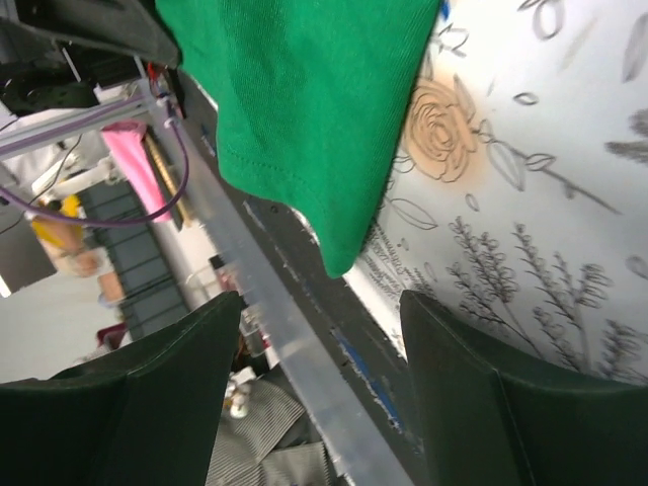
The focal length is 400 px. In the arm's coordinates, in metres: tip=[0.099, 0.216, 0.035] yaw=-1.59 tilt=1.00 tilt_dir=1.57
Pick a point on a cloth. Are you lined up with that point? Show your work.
Cloth: at (309, 78)
Going straight down, the gripper lands at: (382, 265)
Error right in the image ≈ -0.040 m
Error up in the image ≈ 0.062 m
Image right, in the arm's axes = (cos(yaw), sin(yaw)) = (cos(-1.59), sin(-1.59)) = (-0.019, -1.000)
Image up, in the arm's axes = (-sin(yaw), cos(yaw)) = (1.000, -0.019)
Move = error right · image right + error up · image up = -0.040 · (-0.019, -1.000) + 0.062 · (1.000, -0.019) = (0.063, 0.039) m
Goal = tip + move = (0.099, 0.216) + (0.063, 0.039) = (0.162, 0.255) m
Distance to move = √(0.063² + 0.039²) = 0.074 m
Lined up (within 0.02 m)? 0.074 ≥ 0.02, so no
